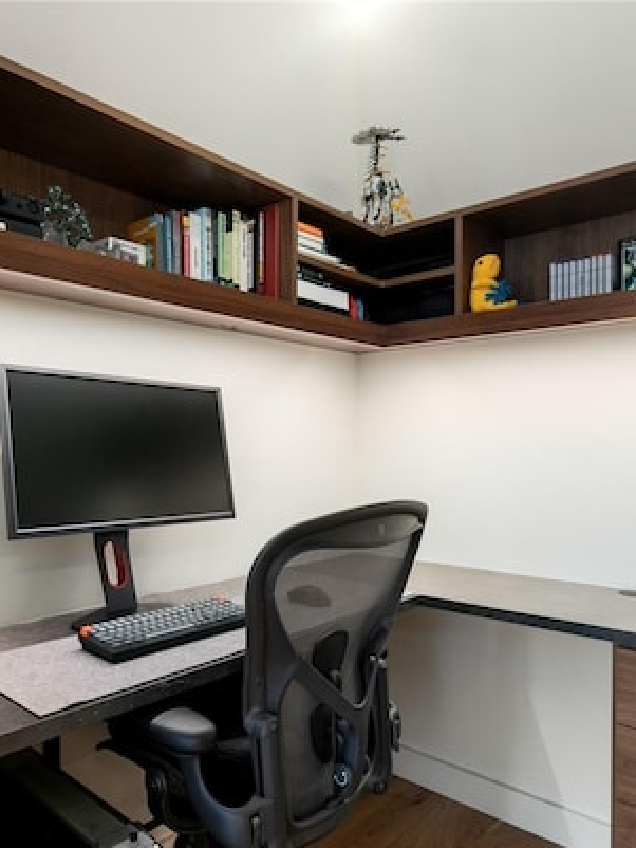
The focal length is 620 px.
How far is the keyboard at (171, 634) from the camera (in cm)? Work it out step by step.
Edges: (82, 647), (244, 609)
Actual size ≈ 37.6 cm
Size in pixels = √((244 − 82)² + (647 − 609)²) = 166 px
Distance from the camera = focal length × actual size / size in pixels = 620 × 37.6 / 166 = 140.4 cm
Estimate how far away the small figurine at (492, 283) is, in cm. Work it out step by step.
Edges: (492, 252), (492, 311)
Actual size ≈ 19.6 cm
Size in pixels = 311 − 252 = 59 px
Distance from the camera = focal length × actual size / size in pixels = 620 × 19.6 / 59 = 206.0 cm
